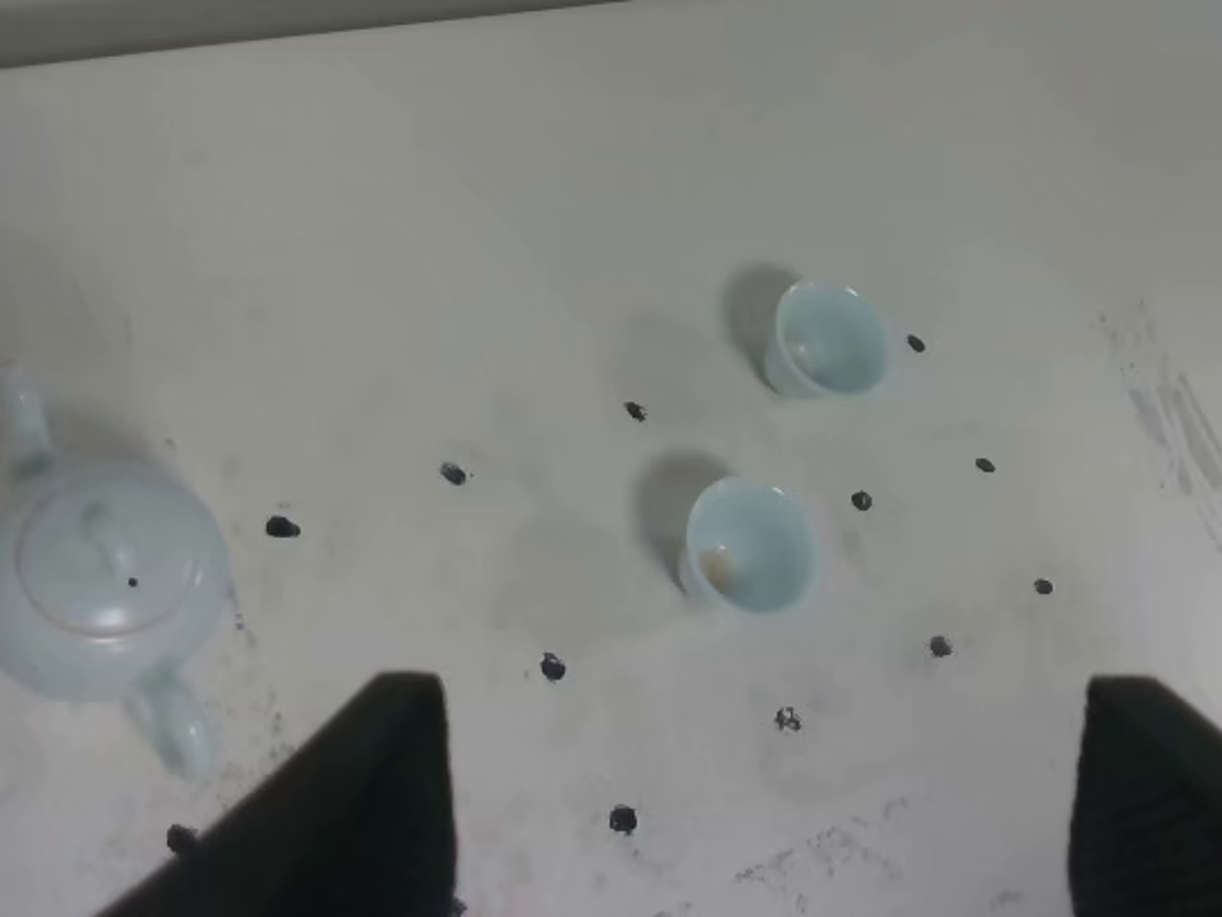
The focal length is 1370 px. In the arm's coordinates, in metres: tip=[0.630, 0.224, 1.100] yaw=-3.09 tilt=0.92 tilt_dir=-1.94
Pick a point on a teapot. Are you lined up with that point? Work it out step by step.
Teapot: pixel (114, 556)
Going straight down, the gripper lands at: (168, 914)
Gap right in the image ~ -0.037 m
Gap up in the image ~ 0.094 m
Image right, in the arm's axes = (cos(yaw), sin(yaw)) = (cos(-3.09), sin(-3.09)) = (-0.999, -0.052)
Image up, in the arm's axes = (-sin(yaw), cos(yaw)) = (0.052, -0.999)
Move = gap right * image right + gap up * image up = -0.037 * (-0.999, -0.052) + 0.094 * (0.052, -0.999) = (0.042, -0.092) m
Goal = tip + move = (0.630, 0.224) + (0.042, -0.092) = (0.672, 0.132) m
Length of the move = sqrt(0.042**2 + (-0.092)**2) = 0.101 m
Lined up (within 0.02 m)? 0.101 >= 0.02, so no
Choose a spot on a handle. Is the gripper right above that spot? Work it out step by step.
Handle: pixel (163, 705)
Going straight down, the gripper lands at: (168, 914)
Gap right in the image ~ -0.011 m
Gap up in the image ~ 0.063 m
Image right, in the arm's axes = (cos(yaw), sin(yaw)) = (cos(-3.09), sin(-3.09)) = (-0.999, -0.052)
Image up, in the arm's axes = (-sin(yaw), cos(yaw)) = (0.052, -0.999)
Move = gap right * image right + gap up * image up = -0.011 * (-0.999, -0.052) + 0.063 * (0.052, -0.999) = (0.014, -0.062) m
Goal = tip + move = (0.630, 0.224) + (0.014, -0.062) = (0.644, 0.162) m
Length of the move = sqrt(0.014**2 + (-0.062)**2) = 0.064 m
Lined up (within 0.02 m)? 0.064 >= 0.02, so no
